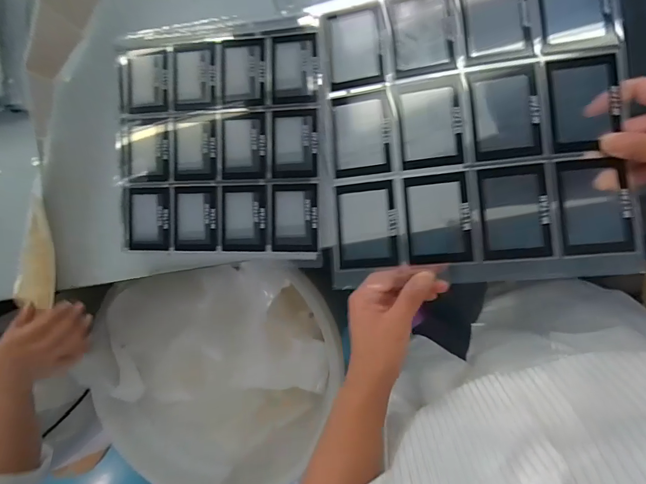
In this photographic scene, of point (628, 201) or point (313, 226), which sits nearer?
point (628, 201)

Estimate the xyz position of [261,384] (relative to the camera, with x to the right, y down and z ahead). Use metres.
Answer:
(-0.138, 0.318, 0.862)

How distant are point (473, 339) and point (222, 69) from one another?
1.505 ft

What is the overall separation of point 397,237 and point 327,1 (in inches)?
13.61

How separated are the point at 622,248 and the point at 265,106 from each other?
40.8 centimetres

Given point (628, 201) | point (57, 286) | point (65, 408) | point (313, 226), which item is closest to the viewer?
point (628, 201)

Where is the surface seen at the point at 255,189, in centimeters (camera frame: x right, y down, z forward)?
(-8.7, -6.7, 49.5)

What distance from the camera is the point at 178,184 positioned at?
511 millimetres

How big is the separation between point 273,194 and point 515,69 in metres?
0.293

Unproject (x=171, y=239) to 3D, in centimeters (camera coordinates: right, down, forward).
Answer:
(-20.2, -0.3, 51.3)

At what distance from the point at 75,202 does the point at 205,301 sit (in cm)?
32.3

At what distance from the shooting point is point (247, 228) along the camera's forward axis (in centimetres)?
49.4

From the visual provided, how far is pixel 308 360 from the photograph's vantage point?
0.864 meters

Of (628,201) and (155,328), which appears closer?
(628,201)

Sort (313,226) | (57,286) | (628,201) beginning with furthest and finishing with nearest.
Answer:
(57,286) > (313,226) > (628,201)

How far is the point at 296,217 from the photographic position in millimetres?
484

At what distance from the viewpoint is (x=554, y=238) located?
347 mm

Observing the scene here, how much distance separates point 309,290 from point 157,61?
1.406ft

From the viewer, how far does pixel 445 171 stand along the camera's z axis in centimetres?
36.9

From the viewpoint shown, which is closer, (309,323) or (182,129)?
(182,129)

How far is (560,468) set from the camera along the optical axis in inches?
7.70

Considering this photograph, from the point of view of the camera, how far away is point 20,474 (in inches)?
22.88

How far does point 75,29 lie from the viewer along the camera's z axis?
1.790ft
